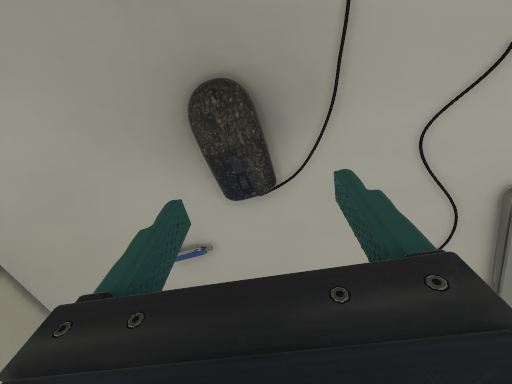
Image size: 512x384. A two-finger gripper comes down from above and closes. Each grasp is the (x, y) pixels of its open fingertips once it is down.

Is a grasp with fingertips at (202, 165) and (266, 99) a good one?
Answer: Yes

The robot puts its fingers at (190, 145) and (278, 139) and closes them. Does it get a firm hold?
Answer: Yes

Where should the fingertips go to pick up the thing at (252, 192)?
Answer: [[196, 154], [276, 128]]

